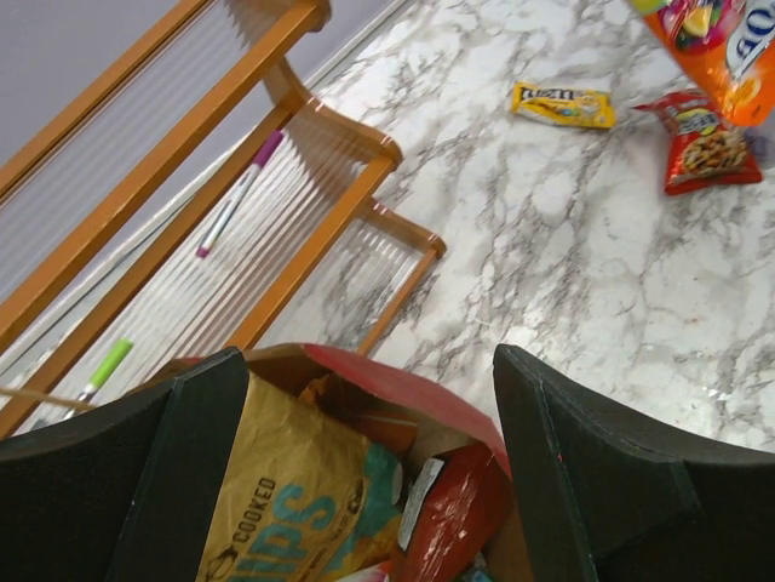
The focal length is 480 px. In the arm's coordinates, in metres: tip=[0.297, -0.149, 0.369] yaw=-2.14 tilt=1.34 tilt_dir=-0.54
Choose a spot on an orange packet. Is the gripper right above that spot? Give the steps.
Orange packet: at (717, 39)
Spot straight below the gripper: (438, 475)
Gap right in the image ≈ 0.215 m
Gap up in the image ≈ 0.240 m
Image right, in the arm's axes = (cos(yaw), sin(yaw)) = (cos(-2.14), sin(-2.14)) = (-0.539, -0.842)
Image up, in the arm's axes = (-sin(yaw), cos(yaw)) = (0.842, -0.539)
Move = gap right × image right + gap up × image up = 0.215 × (-0.539, -0.842) + 0.240 × (0.842, -0.539) = (0.086, -0.310) m
New position = tip + move = (0.297, -0.149) + (0.086, -0.310) = (0.383, -0.459) m
Length of the move = √(0.086² + (-0.310)²) = 0.322 m
Lined up (within 0.02 m)? 0.322 ≥ 0.02, so no
